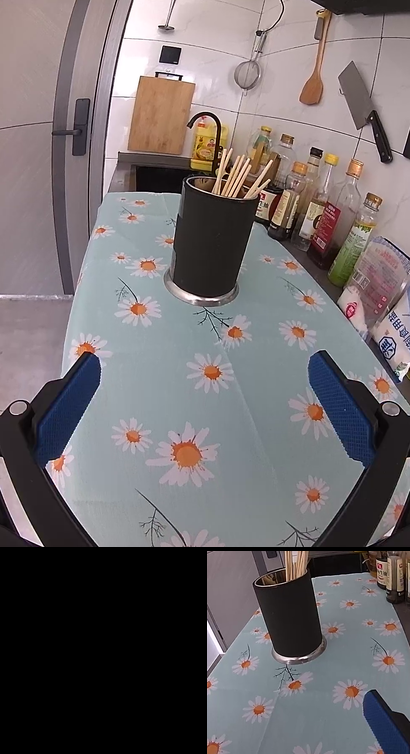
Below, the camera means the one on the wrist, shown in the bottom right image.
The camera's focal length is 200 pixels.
- Let's figure out how wide the holder at (289, 618) is. Roughly is fine.
- Roughly 0.10 metres
- How long is the holder at (289, 618) at its longest point? Roughly is fine.
- Roughly 0.19 metres
- How far does the camera sit from the holder at (289, 618)? Roughly is fine.
- Roughly 0.34 metres
